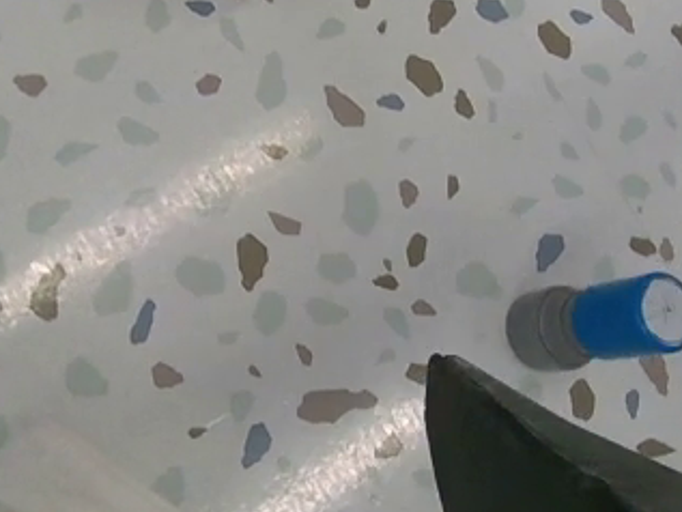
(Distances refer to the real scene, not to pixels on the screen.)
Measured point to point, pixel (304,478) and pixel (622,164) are 19.9 cm apart.
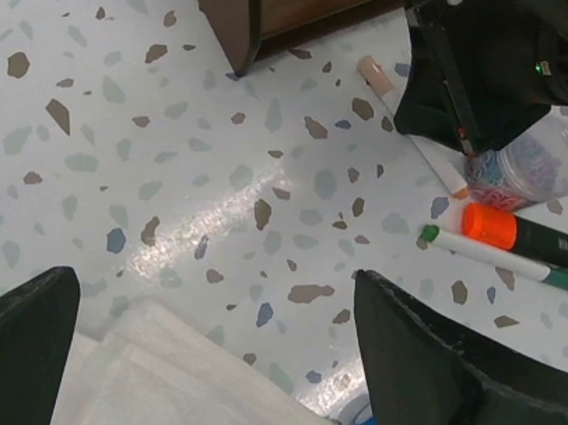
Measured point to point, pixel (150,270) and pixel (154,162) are 7.0 cm apart.
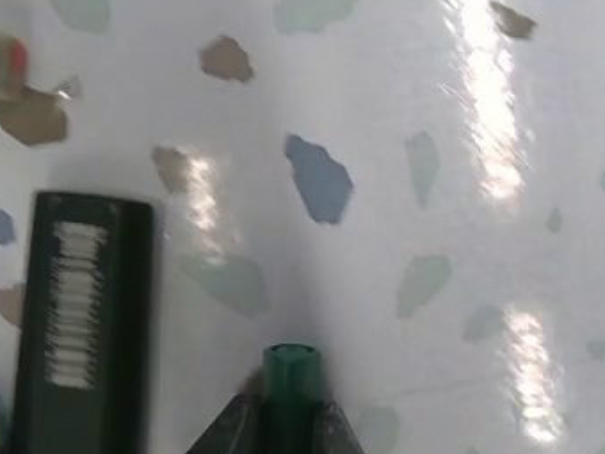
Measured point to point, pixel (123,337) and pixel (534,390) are 8.8 cm apart.
